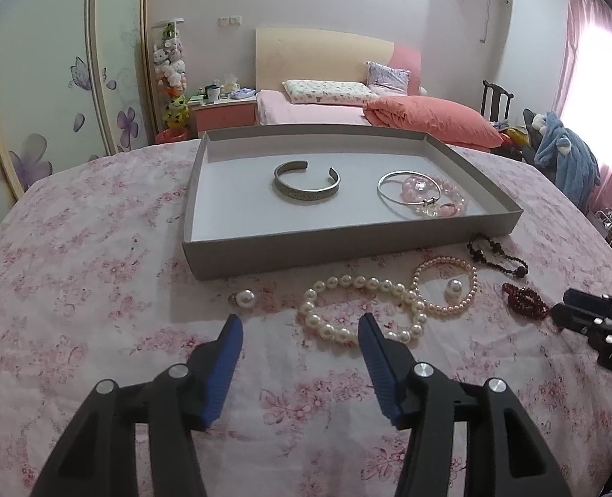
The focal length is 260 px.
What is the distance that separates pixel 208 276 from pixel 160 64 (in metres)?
2.057

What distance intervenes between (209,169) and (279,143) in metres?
0.096

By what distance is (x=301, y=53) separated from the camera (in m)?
1.681

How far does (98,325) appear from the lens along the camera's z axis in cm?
13.2

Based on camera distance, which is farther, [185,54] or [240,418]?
[185,54]

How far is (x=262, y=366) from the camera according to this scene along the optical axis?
131 mm

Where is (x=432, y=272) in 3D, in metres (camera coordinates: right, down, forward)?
(0.099, 0.018, 0.190)

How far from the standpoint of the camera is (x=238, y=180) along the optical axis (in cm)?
26.3

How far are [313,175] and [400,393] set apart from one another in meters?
0.243

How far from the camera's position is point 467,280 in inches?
7.31

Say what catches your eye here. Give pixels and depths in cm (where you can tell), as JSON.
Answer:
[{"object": "coral duvet", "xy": [431, 118], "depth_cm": 106.4}, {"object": "pink floral cloth", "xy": [88, 276], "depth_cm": 16.0}, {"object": "floral wardrobe", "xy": [45, 105]}, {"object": "thin silver bangle", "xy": [405, 187]}, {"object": "nightstand", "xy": [225, 114], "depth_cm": 165.4}, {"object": "grey tray", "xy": [345, 244], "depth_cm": 17.7}]

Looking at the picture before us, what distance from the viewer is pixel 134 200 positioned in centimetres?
23.6

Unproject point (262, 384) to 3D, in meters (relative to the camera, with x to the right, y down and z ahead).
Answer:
(-0.023, 0.071, 0.124)

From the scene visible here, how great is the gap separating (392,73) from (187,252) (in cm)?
238.1

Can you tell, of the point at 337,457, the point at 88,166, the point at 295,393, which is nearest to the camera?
the point at 337,457

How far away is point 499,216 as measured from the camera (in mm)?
204

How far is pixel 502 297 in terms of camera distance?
0.174 m

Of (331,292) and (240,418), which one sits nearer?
(240,418)
